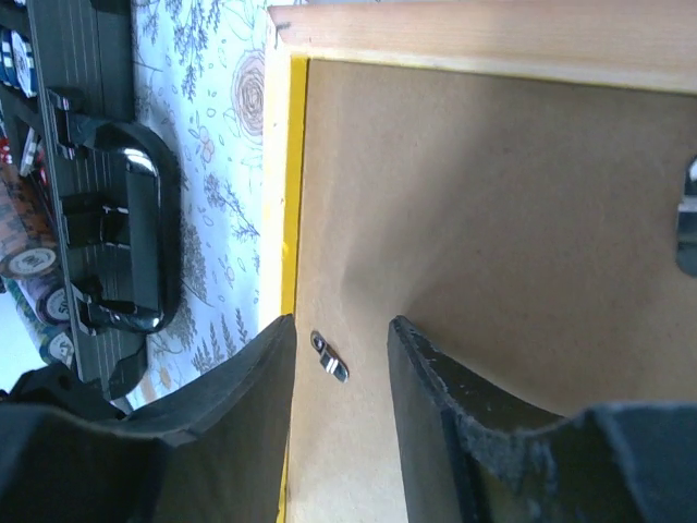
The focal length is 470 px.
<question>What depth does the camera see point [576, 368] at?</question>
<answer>4.5 in</answer>
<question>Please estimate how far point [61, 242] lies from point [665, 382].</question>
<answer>12.3 in</answer>
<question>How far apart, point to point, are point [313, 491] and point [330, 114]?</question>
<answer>6.5 in</answer>
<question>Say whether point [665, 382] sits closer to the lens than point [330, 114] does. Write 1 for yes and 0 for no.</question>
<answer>1</answer>
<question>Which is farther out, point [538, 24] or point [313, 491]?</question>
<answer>point [313, 491]</answer>
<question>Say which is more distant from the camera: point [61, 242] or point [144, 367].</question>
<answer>point [144, 367]</answer>
